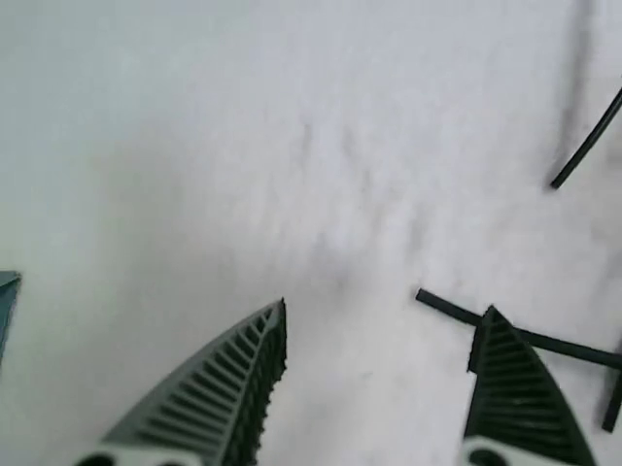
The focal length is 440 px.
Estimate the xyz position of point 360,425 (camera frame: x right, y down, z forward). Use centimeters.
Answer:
(2.1, 7.0, 15.6)

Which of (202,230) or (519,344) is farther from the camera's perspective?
(202,230)

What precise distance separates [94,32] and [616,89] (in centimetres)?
22.4

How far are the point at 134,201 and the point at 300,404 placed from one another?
0.347 feet

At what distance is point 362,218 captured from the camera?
172 millimetres

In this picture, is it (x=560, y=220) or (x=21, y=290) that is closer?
(x=560, y=220)

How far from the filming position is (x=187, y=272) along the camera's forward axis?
0.176 metres

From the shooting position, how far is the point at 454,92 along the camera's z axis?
0.178 meters

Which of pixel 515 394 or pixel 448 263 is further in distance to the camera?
pixel 448 263

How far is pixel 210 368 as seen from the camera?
9.7 cm

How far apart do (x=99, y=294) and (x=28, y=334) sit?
32mm

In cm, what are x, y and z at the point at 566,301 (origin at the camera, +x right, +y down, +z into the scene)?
(9.4, 2.6, 15.7)

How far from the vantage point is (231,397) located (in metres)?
0.091

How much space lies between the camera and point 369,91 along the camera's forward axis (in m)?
0.183

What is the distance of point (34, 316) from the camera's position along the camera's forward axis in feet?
0.589

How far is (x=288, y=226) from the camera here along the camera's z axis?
6.90 inches

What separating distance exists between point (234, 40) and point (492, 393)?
17.2cm
